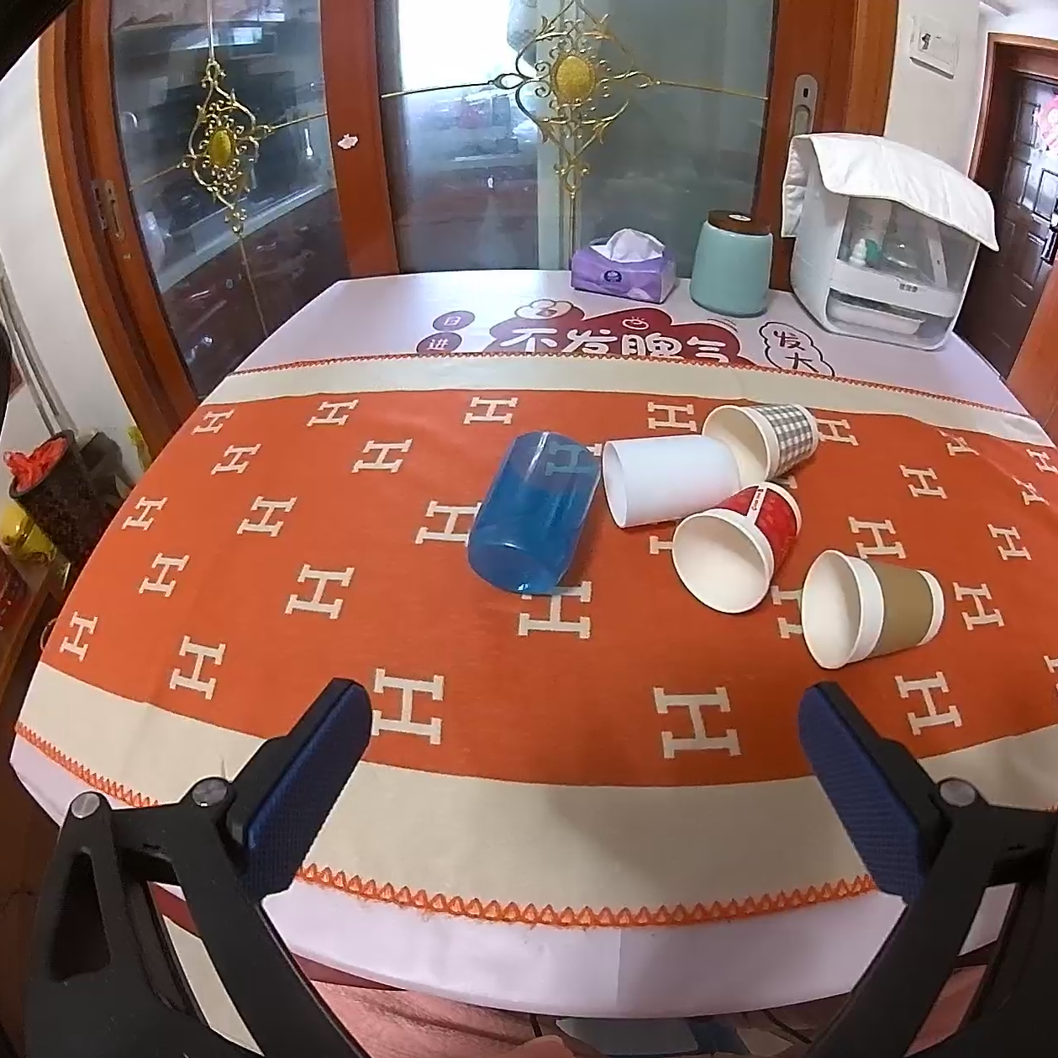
What's the depth of the teal canister in this frame? In m, please. Just the number. 0.618
What's the depth of the white cup @ x=658, y=480 in this frame? In m, please. Just the number. 0.366
What's the depth of the translucent blue plastic cup @ x=532, y=513 in this frame? In m, please. Just the number. 0.336
What's the depth of the red cup @ x=733, y=548 in this frame? In m, please. Just the number. 0.325
What's the depth of the brown-sleeved paper cup @ x=863, y=608 in this frame? In m, please. Just the number. 0.272
